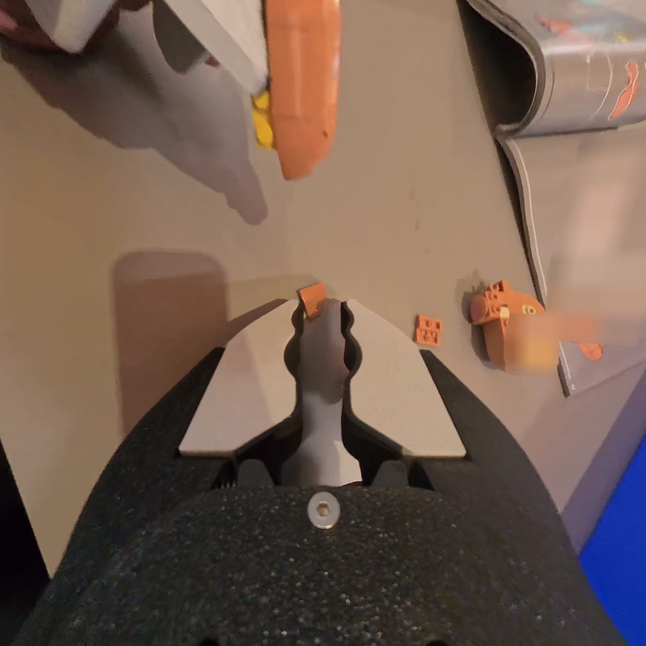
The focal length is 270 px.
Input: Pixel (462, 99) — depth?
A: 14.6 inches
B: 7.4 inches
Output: B
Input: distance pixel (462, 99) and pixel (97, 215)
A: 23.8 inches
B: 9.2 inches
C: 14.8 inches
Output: B
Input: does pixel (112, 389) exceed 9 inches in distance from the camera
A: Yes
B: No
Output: B
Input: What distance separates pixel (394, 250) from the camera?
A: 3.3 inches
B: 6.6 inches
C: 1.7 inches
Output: B
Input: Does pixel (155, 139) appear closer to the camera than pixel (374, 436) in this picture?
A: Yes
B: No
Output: B
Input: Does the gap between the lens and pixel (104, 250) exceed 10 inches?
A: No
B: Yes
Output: A
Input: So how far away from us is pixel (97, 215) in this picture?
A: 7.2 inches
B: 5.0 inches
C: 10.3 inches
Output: B
